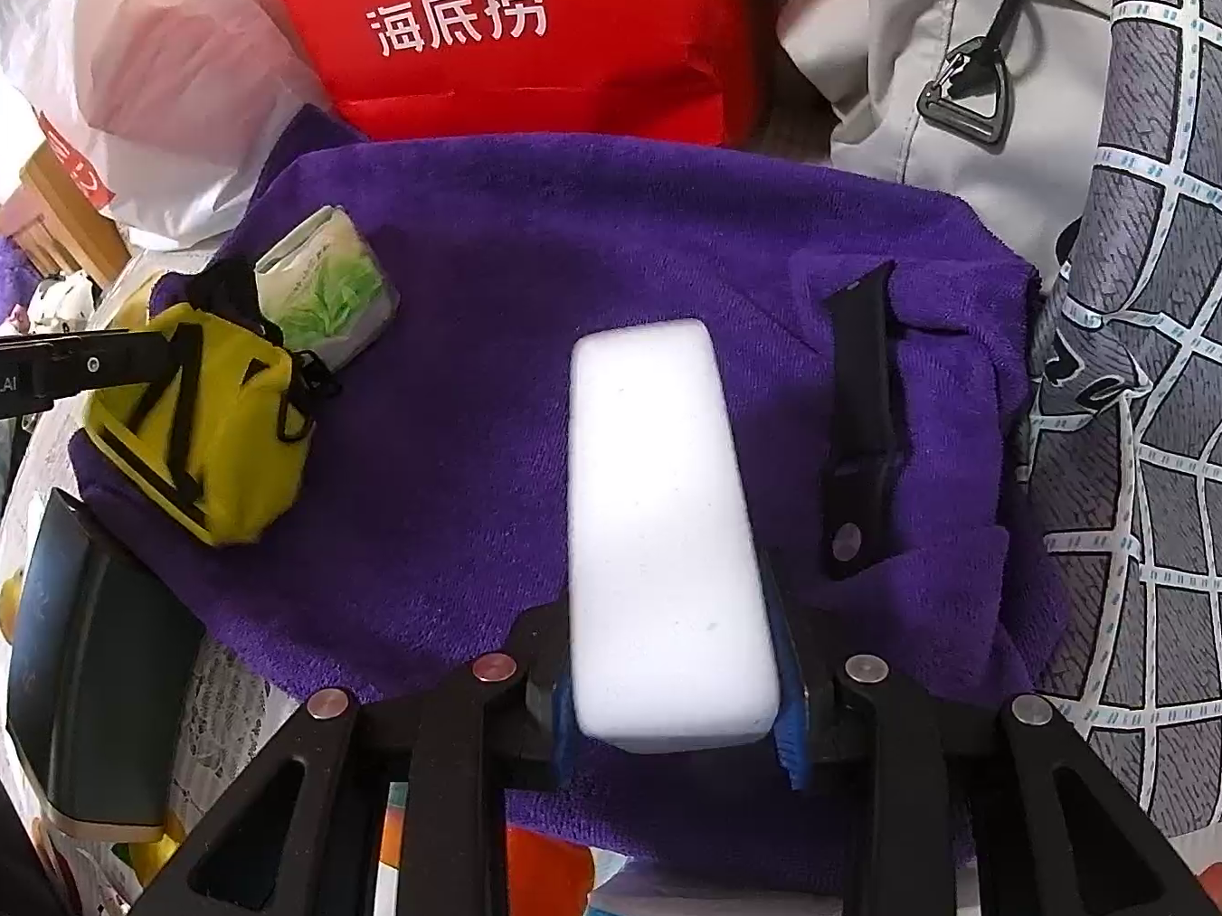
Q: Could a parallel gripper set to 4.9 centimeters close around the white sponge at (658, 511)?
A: Yes
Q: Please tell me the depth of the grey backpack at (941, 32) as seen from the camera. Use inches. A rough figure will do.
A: Approximately 6 inches.
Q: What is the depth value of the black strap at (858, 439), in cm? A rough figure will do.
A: 15 centimeters from the camera.
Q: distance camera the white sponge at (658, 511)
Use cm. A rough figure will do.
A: The camera is 9 centimeters from the white sponge at (658, 511).
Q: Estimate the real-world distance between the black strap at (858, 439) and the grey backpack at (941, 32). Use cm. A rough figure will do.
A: Looks like 15 centimeters.
